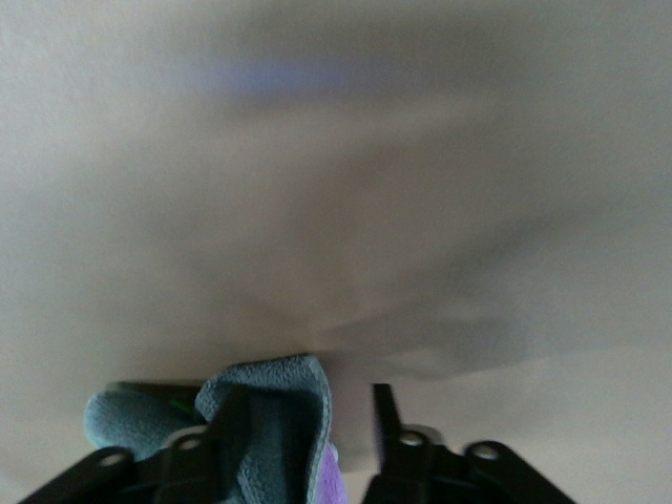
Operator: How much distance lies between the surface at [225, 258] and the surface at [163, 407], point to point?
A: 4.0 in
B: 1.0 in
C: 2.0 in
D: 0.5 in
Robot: A: 4.0 in
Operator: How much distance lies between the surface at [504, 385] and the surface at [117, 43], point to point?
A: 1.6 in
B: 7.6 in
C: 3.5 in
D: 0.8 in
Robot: B: 7.6 in
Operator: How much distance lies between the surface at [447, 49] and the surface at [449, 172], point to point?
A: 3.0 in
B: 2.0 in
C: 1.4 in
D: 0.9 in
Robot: C: 1.4 in
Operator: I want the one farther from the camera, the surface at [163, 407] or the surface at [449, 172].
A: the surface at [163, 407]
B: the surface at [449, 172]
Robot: A: the surface at [163, 407]
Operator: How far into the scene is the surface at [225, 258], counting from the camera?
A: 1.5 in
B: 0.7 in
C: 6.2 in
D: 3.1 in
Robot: C: 6.2 in
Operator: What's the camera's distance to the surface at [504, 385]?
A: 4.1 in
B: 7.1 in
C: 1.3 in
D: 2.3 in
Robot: B: 7.1 in
